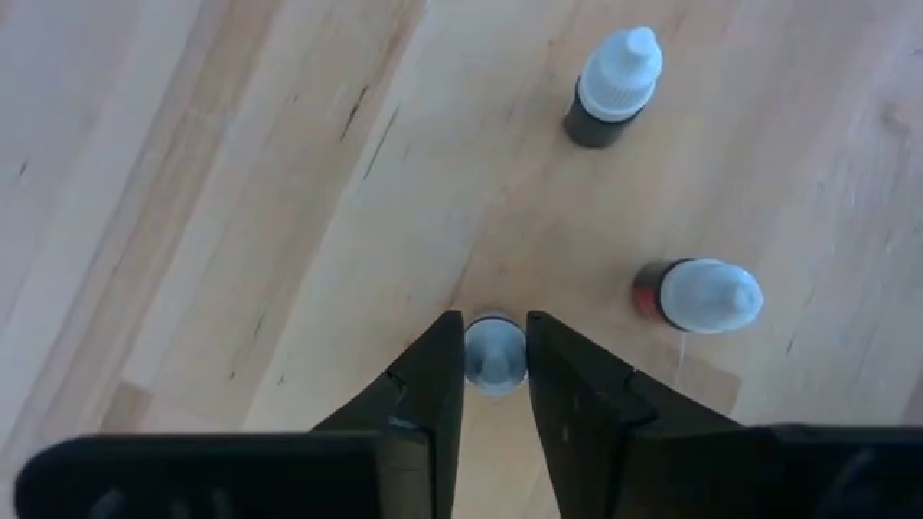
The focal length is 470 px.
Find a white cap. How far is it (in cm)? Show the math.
Pixel: (620, 74)
Edge pixels: (586, 111), (655, 42)
Span in the image = √((655 − 586)² + (111 − 42)²) = 98 px
True span ≈ 2.2 cm
Depth = focal length × true span ÷ span in the image = 470 × 2.2 ÷ 98 = 10.6 cm
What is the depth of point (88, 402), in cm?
15.1
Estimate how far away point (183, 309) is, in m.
0.15
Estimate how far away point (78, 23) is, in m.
0.16
